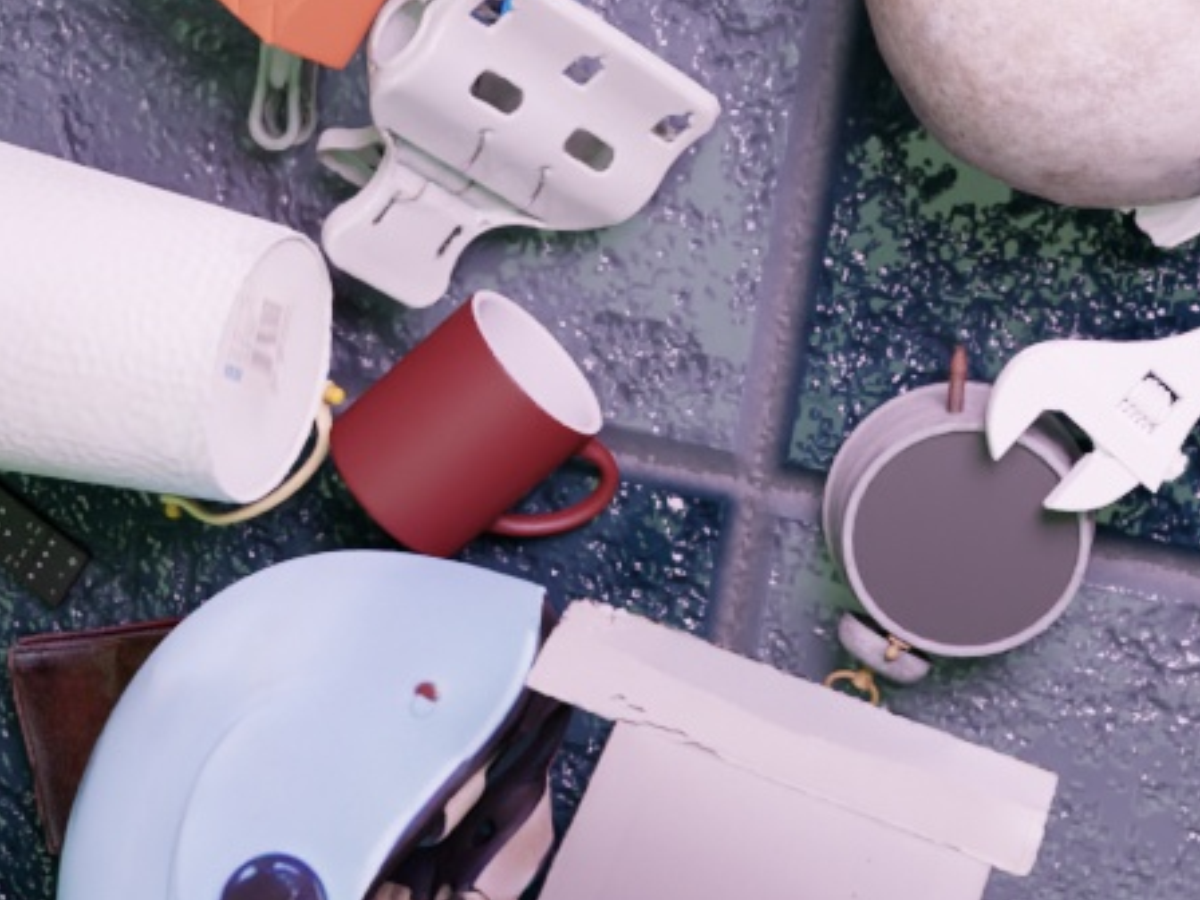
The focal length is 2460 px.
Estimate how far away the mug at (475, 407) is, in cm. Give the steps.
Endpoints: (384, 532), (575, 361)
True size ≈ 10.3 cm
Size in the image = √((575 − 384)² + (532 − 361)²) = 256 px
Depth = focal length × true size / size in the image = 2460 × 10.3 / 256 = 99.0 cm
